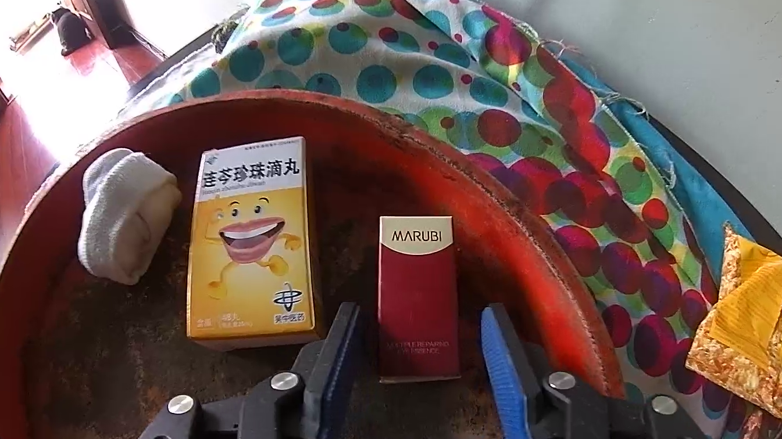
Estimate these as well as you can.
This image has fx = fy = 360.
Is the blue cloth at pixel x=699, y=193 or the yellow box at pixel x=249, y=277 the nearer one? I'd say the yellow box.
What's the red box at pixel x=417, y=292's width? 2.8 cm or so.
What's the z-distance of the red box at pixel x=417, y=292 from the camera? Somewhere near 12.6 cm.
